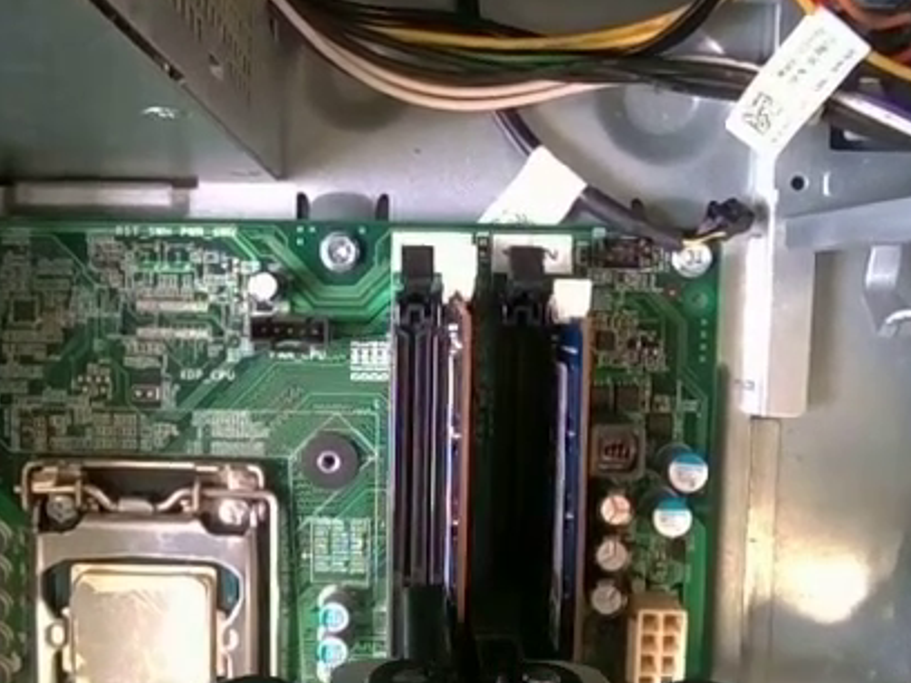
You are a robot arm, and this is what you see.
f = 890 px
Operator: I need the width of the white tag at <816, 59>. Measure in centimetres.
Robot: 1.2
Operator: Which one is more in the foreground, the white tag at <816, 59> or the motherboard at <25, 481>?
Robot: white tag
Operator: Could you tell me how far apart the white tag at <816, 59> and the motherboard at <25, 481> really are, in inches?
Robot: 6.7
